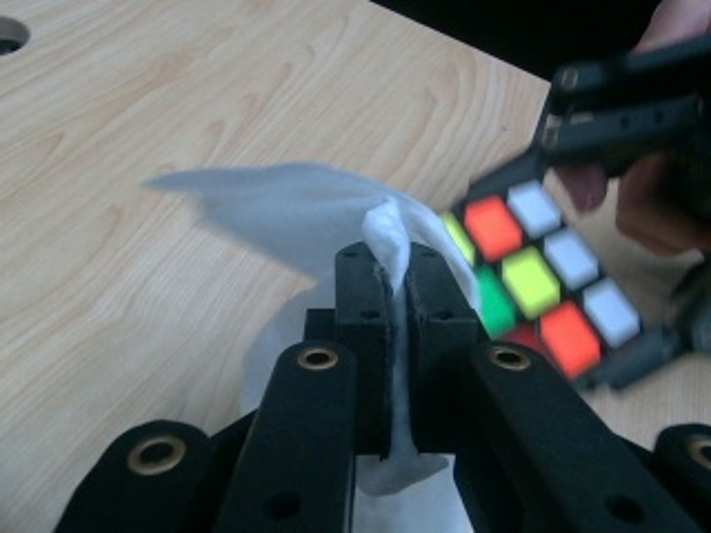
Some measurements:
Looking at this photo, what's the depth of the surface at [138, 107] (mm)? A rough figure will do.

~297 mm

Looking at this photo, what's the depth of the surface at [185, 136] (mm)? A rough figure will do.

~291 mm

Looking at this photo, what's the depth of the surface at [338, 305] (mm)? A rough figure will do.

~82 mm

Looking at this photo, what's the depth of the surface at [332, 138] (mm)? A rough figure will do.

~318 mm

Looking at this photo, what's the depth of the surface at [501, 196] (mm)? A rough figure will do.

~151 mm

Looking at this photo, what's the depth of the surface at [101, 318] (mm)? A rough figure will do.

~214 mm

